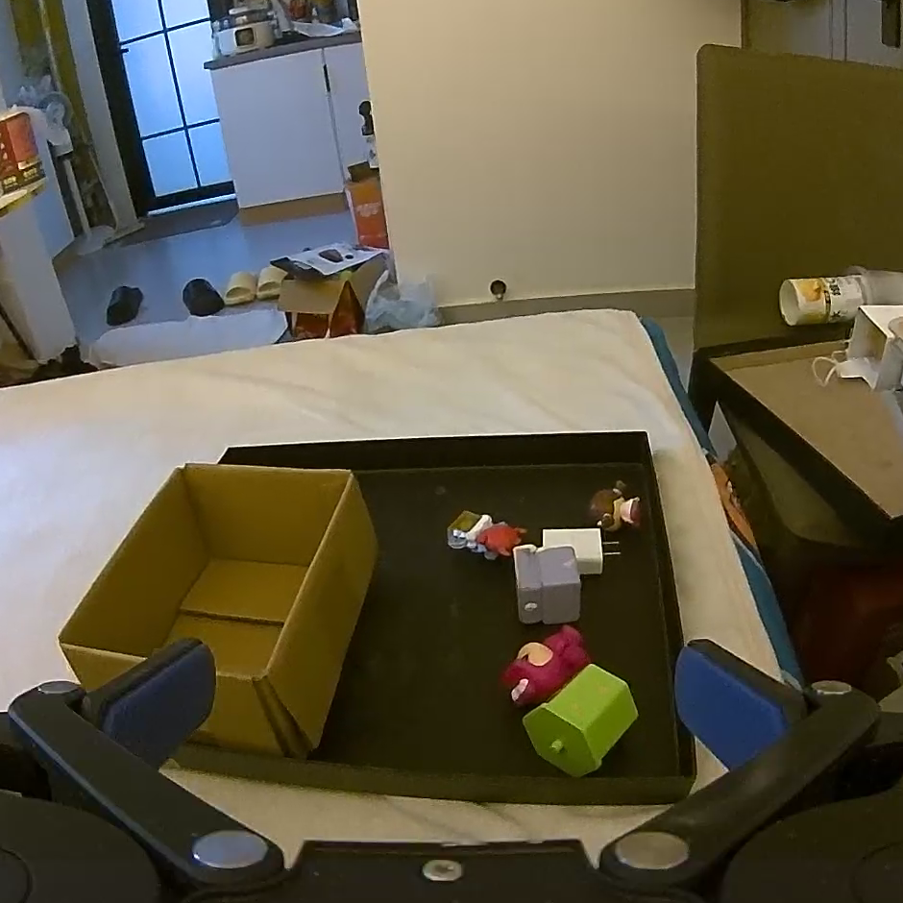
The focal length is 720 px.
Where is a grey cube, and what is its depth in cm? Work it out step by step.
Position in the image: (548, 581)
Edges: (516, 585), (580, 585)
Apparent span = 580 - 516 = 64 px
Physical span ≈ 4.3 cm
Depth = focal length * physical span / apparent span = 720 * 4.3 / 64 = 48.4 cm
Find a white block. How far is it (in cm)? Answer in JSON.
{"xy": [585, 542], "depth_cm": 52.4}
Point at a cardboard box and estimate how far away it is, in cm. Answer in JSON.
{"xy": [255, 564], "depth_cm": 55.6}
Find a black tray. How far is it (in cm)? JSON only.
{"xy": [420, 719], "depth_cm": 43.8}
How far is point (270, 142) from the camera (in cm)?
256.6
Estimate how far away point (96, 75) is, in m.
2.69
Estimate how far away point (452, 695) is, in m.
0.45
